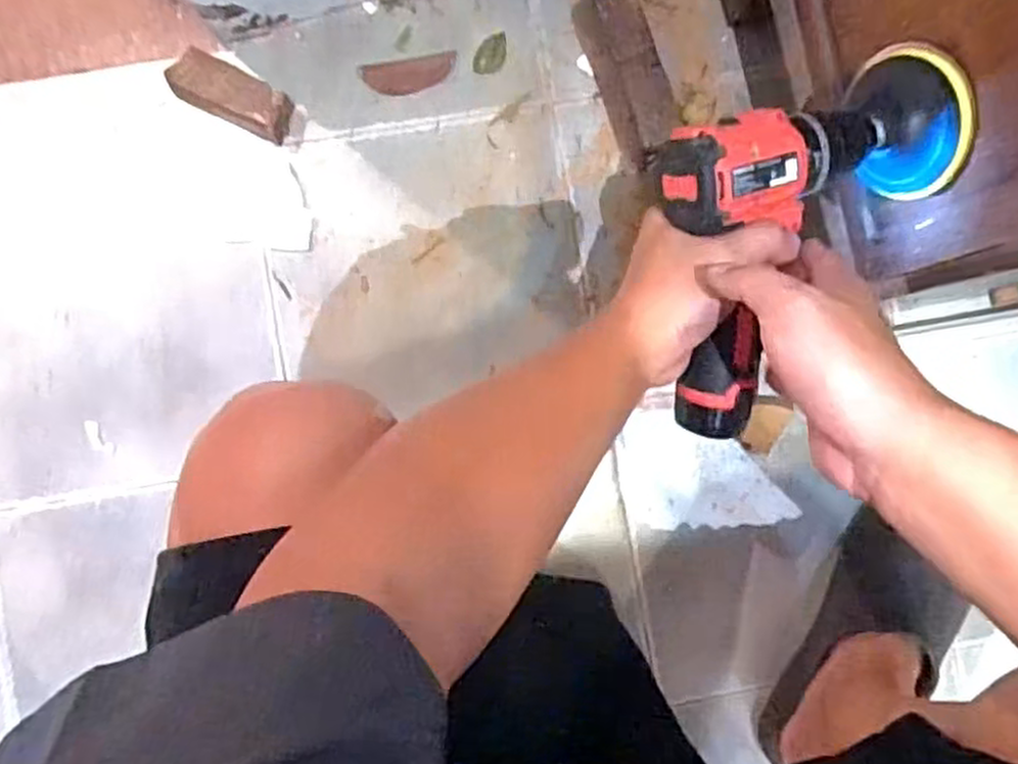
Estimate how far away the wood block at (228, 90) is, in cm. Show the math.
Edges: (164, 70), (290, 129)
Actual size ≈ 13.1 cm
Size in pixels = √((290 − 164)² + (129 − 70)²) = 139 px
Focal length ≈ 790 px
Depth = focal length × actual size / size in pixels = 790 × 13.1 / 139 = 74.5 cm
